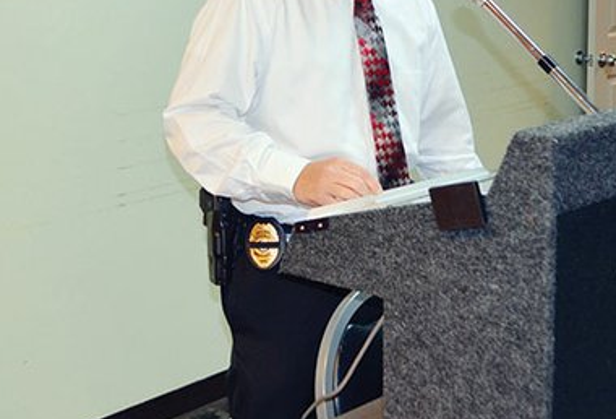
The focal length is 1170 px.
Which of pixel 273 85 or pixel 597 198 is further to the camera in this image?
pixel 273 85

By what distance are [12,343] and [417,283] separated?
7.19 ft

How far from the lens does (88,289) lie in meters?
3.35

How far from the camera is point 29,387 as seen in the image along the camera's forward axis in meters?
3.23

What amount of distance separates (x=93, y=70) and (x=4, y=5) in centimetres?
35

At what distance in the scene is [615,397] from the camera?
125cm

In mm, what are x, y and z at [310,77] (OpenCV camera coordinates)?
(4, -246, 2186)

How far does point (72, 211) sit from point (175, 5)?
2.29 feet

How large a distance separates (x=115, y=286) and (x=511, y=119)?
2125 millimetres

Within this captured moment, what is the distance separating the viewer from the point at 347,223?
124 centimetres

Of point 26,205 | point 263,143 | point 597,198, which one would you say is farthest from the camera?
point 26,205

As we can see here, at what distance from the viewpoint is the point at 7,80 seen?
9.91 feet

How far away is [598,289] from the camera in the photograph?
1180 mm

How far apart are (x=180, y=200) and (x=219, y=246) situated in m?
1.35

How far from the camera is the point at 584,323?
45.9 inches

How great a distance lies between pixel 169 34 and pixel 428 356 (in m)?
2.41

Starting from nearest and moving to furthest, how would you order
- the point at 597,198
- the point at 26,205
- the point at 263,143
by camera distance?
the point at 597,198
the point at 263,143
the point at 26,205

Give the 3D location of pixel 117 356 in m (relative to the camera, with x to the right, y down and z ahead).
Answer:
(-0.56, 0.44, 3.47)

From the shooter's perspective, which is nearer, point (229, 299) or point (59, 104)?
point (229, 299)

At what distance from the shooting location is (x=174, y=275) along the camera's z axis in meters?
3.62

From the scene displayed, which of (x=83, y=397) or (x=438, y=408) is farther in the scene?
(x=83, y=397)

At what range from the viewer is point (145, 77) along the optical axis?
3.40m

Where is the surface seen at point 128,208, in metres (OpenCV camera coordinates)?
(-0.52, 0.00, 3.42)
